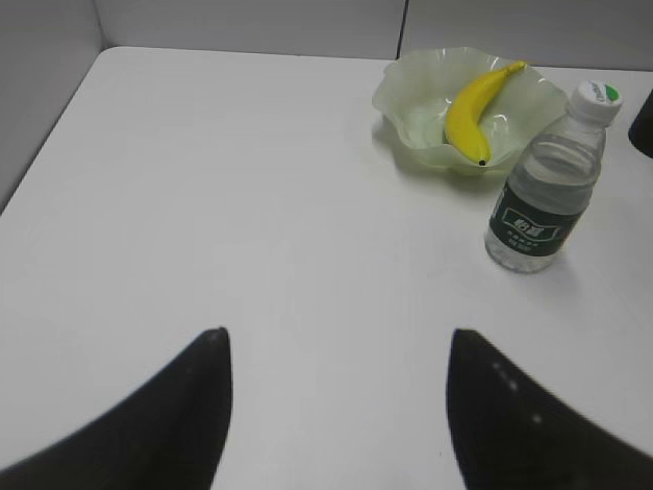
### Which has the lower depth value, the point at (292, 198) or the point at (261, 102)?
The point at (292, 198)

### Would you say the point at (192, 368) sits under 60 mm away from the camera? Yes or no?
No

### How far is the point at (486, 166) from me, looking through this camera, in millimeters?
484 mm

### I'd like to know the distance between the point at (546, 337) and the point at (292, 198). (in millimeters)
259 mm

